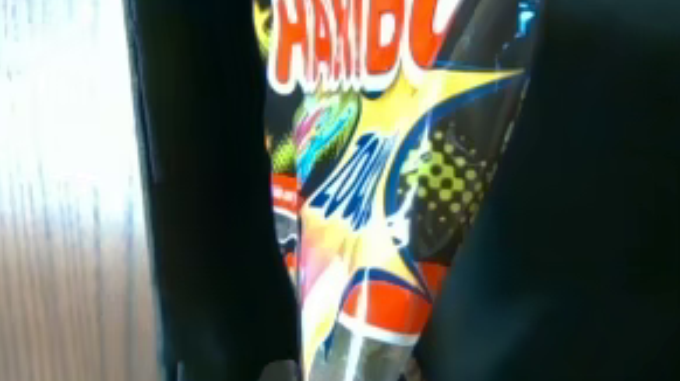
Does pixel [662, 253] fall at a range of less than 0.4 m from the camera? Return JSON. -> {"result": true}
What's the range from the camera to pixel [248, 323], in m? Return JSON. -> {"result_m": 0.189}
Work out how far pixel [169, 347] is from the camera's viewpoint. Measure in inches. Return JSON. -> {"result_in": 6.5}
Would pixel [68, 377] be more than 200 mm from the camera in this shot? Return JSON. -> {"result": true}
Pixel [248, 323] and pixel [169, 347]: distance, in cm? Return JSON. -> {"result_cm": 2.9}
